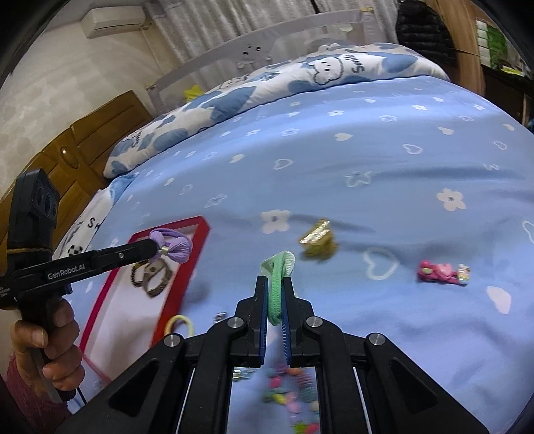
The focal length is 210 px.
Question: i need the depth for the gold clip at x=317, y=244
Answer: Somewhere near 204 millimeters.

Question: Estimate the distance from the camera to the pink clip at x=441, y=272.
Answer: Roughly 137 millimeters from the viewpoint.

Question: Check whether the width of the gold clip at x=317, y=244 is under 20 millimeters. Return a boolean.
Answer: false

